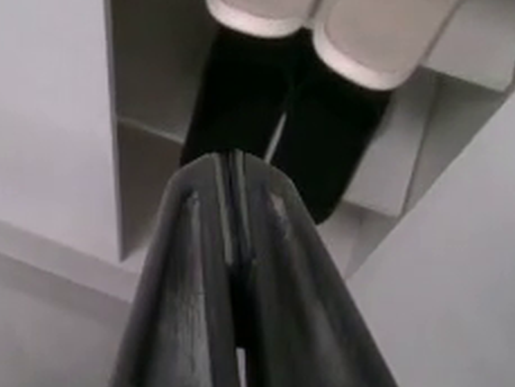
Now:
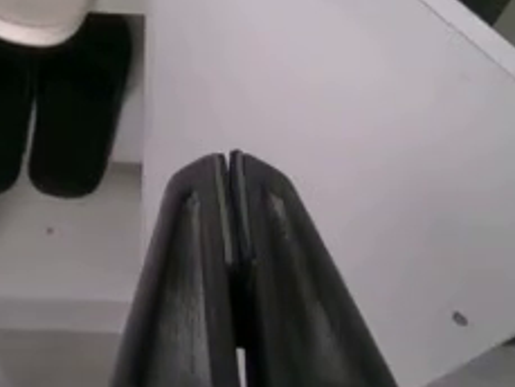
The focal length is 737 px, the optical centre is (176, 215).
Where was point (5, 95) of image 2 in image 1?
[259, 102]
